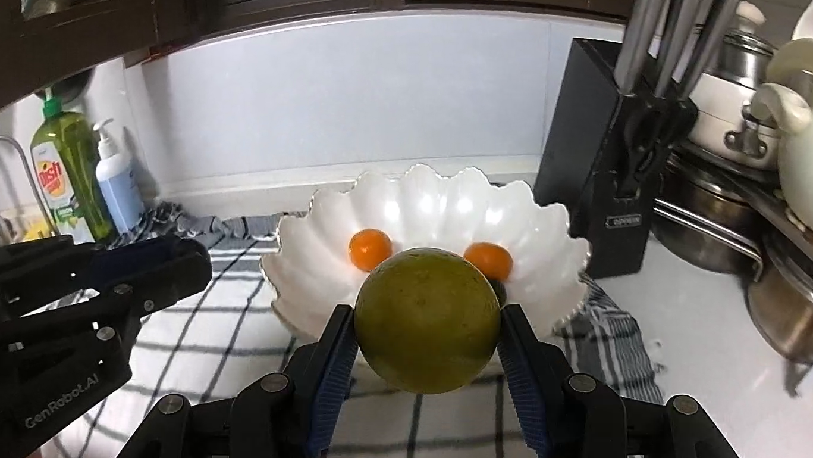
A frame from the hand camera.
gripper aperture needed for the large green citrus at x=426, y=320? Roughly is fine. Answer in a sentence.
It measures about 4 cm.

What's nearer the camera in this picture, the bowl at x=315, y=251 or the large green citrus at x=426, y=320? Answer in a sentence.
Pretty sure it's the large green citrus.

